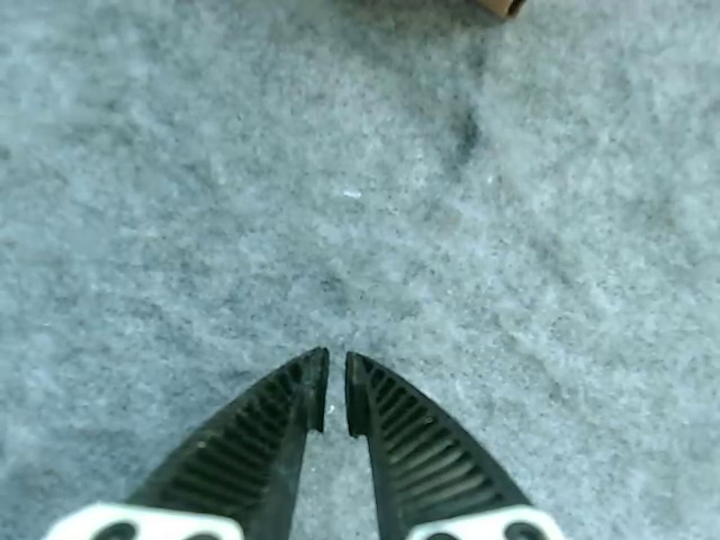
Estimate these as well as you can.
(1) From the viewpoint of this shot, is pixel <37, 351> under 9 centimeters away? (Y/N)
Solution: N
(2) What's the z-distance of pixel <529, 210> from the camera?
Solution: Measured from the camera, pixel <529, 210> is 14.3 centimeters away.
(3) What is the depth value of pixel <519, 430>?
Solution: The camera sees pixel <519, 430> at a depth of 13.7 centimeters.
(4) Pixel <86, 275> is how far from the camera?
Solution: The image puts pixel <86, 275> at a depth of 12.5 centimeters.
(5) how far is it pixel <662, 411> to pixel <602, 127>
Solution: The 3D distance between pixel <662, 411> and pixel <602, 127> comes to 8.3 centimeters.
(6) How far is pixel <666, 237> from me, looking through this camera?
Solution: Pixel <666, 237> appears at a camera distance of 14.9 centimeters.
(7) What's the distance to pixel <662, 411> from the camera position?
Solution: From the lens, pixel <662, 411> is about 14.4 centimeters away.
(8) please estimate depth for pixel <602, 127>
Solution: The depth of pixel <602, 127> is 14.9 centimeters.
